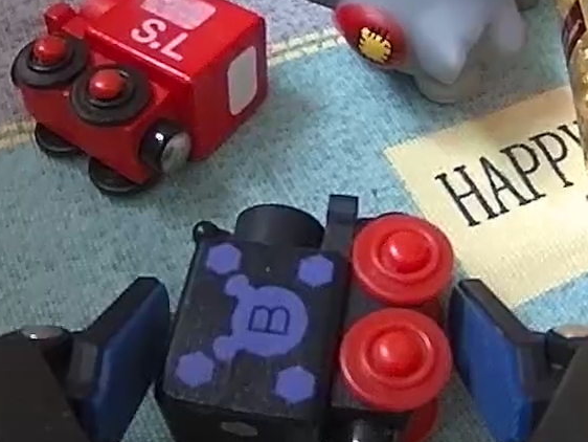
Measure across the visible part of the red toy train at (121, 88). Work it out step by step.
Actual span ~ 6.3 cm
Endpoints: (32, 124), (266, 31)
Span in pixels = sqrt((266 - 32)**2 + (124 - 31)**2) = 252 px
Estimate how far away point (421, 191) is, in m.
0.186
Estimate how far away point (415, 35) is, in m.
0.176
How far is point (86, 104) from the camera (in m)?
0.170
